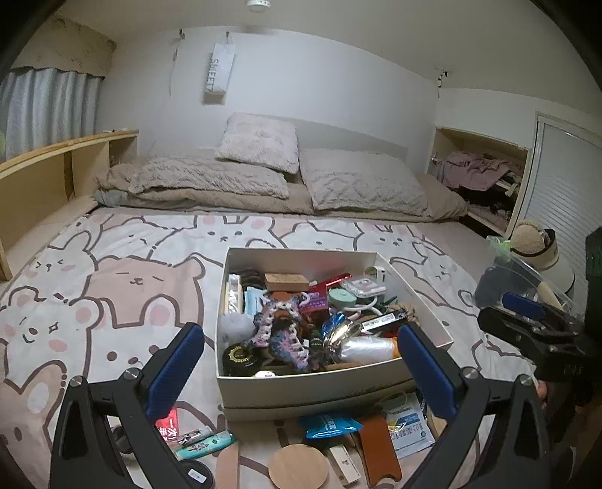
> Camera distance of point (359, 231)?
A: 23.5 cm
B: 36.1 cm
C: 55.6 cm
D: 85.5 cm
D
> Farther one, point (242, 406) or point (310, 309)?
A: point (310, 309)
B: point (242, 406)
A
> From this vantage point, how far off is point (153, 339)?
A: 31.6 cm
B: 16.8 cm
C: 9.0 cm
D: 4.8 cm
A
> Point (167, 336) nearer to the lens than point (455, 226)?
A: No
B: Yes
B
> Where along the depth axis is point (446, 372), counting from the camera?
A: 6.7 cm
B: 14.3 cm
A
> What's the spatial distance between point (153, 339) and point (167, 336)?
A: 10.7 cm
B: 5.4 cm
C: 21.2 cm
D: 2.8 cm
D
